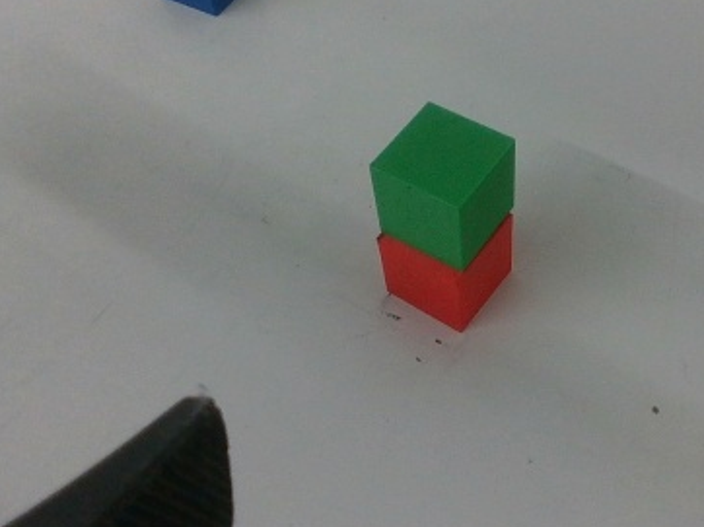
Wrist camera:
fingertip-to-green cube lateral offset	0.01 meters left
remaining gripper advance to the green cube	0.29 meters
